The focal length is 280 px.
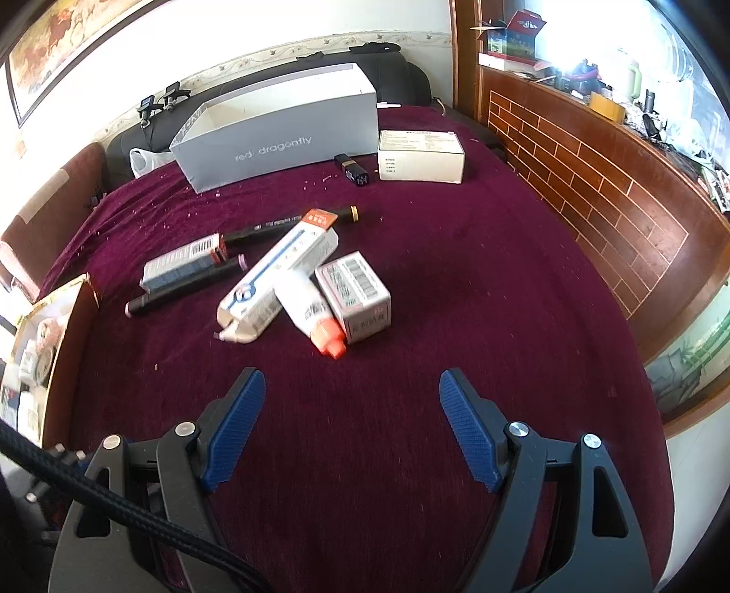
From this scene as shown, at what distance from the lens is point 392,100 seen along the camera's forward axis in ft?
3.53

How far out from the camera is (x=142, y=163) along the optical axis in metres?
0.93

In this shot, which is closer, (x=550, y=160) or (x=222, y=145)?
(x=222, y=145)

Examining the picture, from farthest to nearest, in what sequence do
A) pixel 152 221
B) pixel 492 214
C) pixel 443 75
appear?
pixel 443 75 → pixel 152 221 → pixel 492 214

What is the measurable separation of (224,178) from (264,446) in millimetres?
352

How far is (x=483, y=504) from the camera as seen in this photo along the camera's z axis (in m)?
0.12

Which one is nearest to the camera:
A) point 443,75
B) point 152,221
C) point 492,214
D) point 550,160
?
point 492,214

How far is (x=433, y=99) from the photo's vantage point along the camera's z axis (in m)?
1.16

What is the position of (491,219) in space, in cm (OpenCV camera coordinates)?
(13.9, -8.1, 25.0)

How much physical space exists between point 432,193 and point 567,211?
24.16 inches

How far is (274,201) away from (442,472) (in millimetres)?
314

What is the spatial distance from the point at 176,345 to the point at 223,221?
0.17 meters

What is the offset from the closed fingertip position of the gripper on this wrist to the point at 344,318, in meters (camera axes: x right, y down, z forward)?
(-0.006, -0.026, 0.038)

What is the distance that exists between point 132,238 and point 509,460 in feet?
1.59

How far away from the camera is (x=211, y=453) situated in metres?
0.06

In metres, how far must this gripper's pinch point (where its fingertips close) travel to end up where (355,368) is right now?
0.05

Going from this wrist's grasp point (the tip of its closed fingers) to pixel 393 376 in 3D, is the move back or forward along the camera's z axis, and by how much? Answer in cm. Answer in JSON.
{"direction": "forward", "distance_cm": 4.3}

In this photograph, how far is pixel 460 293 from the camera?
0.20 m

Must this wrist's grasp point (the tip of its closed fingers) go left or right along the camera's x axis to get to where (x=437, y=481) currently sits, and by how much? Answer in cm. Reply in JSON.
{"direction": "right", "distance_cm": 4.6}

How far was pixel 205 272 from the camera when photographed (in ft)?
0.77

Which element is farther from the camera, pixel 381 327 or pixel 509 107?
pixel 509 107

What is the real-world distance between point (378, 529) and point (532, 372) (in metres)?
0.14

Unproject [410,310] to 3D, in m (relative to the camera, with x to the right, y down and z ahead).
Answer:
(0.042, 0.007, 0.200)

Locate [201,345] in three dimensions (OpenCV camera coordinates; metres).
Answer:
(-0.120, 0.035, 0.202)

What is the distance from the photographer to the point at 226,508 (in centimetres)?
12.7

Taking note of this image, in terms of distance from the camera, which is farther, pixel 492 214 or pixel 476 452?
pixel 492 214

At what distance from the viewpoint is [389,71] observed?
38.13 inches
